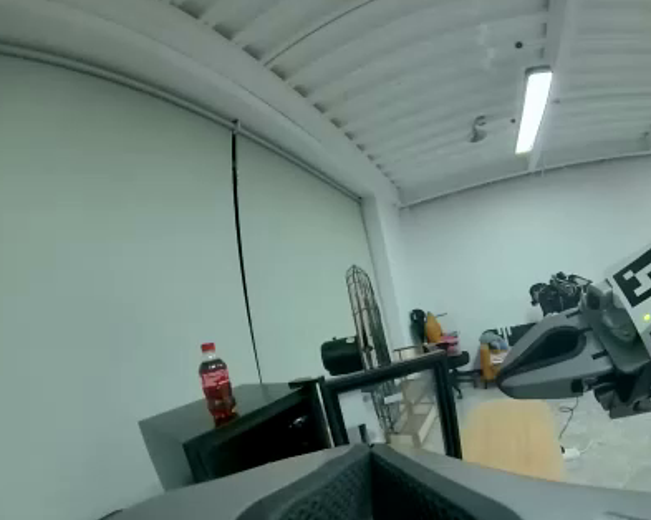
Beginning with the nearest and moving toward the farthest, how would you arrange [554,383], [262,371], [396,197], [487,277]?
[554,383]
[262,371]
[487,277]
[396,197]

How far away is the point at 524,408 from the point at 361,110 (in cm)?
258.5

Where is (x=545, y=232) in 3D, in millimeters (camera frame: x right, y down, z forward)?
(2774, -513, 2533)

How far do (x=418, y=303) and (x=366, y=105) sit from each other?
2461 mm

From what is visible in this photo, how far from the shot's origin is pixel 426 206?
3434mm

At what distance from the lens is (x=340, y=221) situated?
8.226ft

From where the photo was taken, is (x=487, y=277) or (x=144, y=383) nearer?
(x=144, y=383)

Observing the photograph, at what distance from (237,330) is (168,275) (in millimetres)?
435

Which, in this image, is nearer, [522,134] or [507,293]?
[522,134]

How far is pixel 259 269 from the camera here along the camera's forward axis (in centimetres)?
152.0

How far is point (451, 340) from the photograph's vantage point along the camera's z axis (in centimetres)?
251.1

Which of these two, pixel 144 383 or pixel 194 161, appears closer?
pixel 144 383

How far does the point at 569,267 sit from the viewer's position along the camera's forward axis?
2.311 meters

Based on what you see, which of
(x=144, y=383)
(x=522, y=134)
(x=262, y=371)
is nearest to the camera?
(x=144, y=383)

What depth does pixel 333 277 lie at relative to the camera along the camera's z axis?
2.155 metres

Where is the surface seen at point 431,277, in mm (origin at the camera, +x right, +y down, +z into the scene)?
(1440, 201, 3230)

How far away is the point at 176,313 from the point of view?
1.045 metres

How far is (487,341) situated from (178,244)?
10.377 feet

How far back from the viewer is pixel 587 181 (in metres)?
2.306

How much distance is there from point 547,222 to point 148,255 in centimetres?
392.0

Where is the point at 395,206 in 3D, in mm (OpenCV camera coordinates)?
(944, -775, 3458)

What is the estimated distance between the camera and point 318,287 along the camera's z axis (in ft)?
6.367

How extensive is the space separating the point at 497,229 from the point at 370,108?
7.184 feet
